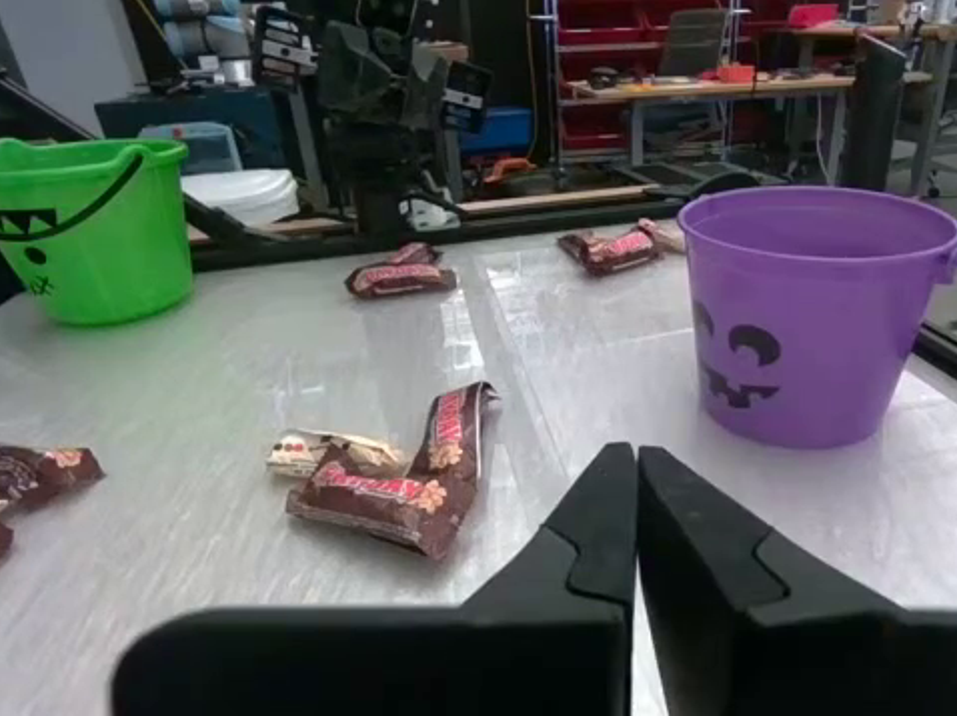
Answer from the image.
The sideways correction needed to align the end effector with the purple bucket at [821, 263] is 10.0 centimetres to the right.
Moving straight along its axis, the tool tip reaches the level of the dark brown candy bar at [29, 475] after 19.6 centimetres.
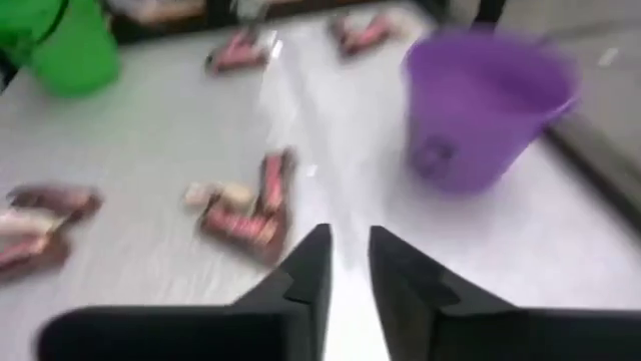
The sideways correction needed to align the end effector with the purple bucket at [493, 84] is 17.8 centimetres to the right.
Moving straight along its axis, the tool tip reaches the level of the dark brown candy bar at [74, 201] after 21.6 centimetres.
